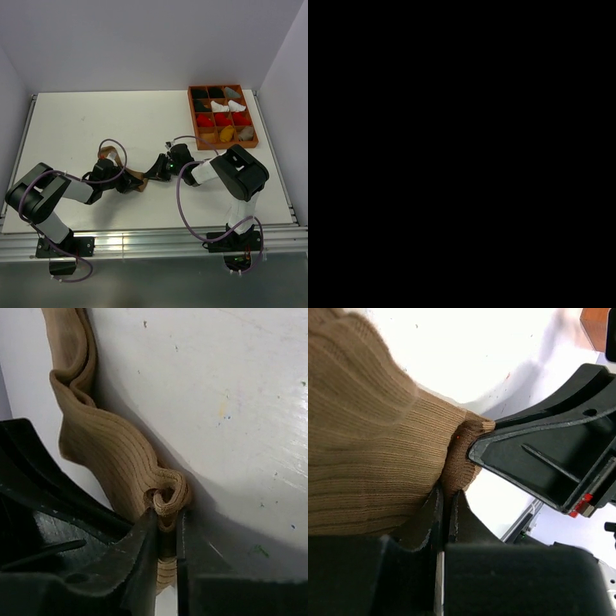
1. how far ahead of the gripper tips is the tan sock located at (102,446) along its axis
No need to be exact.
4cm
2. How far must I translate sideways so my jaws align with the tan sock located at (102,446)? No need to be exact.
4cm left
